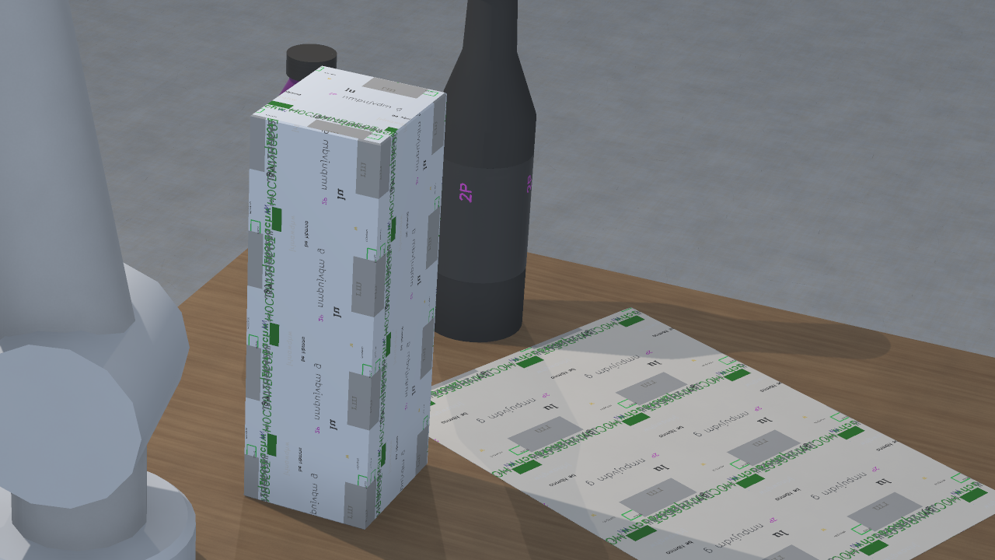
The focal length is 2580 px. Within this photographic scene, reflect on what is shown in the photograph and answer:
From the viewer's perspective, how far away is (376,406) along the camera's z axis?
1338mm

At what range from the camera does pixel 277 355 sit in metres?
1.341

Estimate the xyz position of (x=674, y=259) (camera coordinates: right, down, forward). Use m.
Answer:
(0.212, -0.025, 3.101)

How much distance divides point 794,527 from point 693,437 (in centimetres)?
10.5

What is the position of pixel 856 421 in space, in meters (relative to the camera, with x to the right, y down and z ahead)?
(0.209, 0.082, 1.500)

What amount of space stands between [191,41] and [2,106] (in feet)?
8.224

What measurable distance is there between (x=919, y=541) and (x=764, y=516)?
3.31 inches

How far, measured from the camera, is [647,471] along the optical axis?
1.435 meters

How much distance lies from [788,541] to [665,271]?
1.698 metres

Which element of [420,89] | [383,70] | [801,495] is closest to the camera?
[420,89]

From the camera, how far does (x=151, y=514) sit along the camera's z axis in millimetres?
1299

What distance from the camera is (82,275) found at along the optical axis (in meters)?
1.207

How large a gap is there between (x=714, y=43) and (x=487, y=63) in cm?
230.2

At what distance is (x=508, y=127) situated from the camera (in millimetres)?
1504

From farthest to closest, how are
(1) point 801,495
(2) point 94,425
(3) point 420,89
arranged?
(1) point 801,495 → (3) point 420,89 → (2) point 94,425

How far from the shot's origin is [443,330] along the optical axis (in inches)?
61.64

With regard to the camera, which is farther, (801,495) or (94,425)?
(801,495)

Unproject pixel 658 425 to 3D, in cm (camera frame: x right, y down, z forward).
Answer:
(9.2, 8.4, 148.2)

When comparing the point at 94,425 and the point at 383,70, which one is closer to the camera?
the point at 94,425

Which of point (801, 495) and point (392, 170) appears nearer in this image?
point (392, 170)

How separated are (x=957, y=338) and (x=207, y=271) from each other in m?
0.868

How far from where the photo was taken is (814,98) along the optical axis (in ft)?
11.790

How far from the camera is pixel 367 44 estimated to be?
144.84 inches
